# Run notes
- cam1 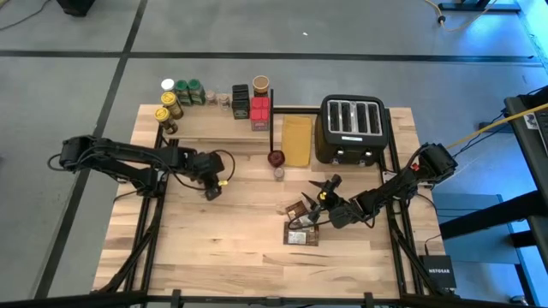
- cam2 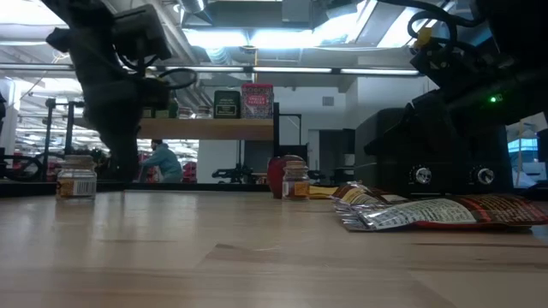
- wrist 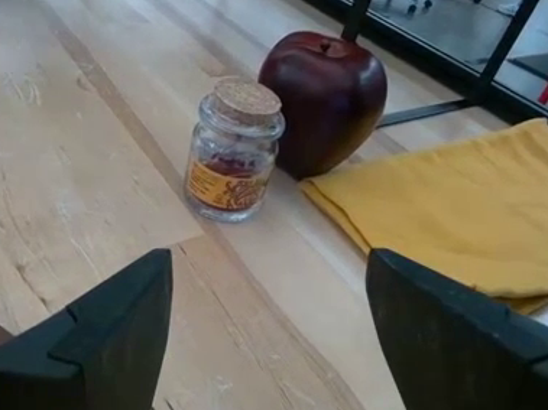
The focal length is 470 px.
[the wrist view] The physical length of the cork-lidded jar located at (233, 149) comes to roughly seven centimetres.
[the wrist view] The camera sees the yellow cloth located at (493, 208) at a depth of twenty-eight centimetres.
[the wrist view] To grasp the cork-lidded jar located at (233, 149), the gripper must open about four centimetres.
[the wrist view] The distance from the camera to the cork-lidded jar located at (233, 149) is twenty centimetres.
